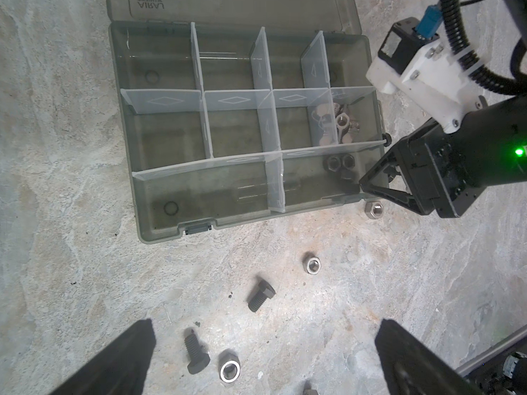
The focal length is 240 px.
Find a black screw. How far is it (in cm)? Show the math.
Pixel: (264, 293)
Endpoints: (250, 310), (269, 285)
Span in the image = √((269 - 250)² + (310 - 285)²) = 31 px
Physical span ≈ 3.8 cm
Depth = focal length × physical span / span in the image = 240 × 3.8 / 31 = 29.4 cm
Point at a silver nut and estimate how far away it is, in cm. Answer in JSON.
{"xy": [374, 206], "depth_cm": 35.7}
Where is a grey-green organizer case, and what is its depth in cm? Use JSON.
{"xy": [233, 92], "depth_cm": 25.1}
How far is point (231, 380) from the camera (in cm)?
28.1
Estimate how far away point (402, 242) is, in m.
0.38
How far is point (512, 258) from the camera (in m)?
0.46
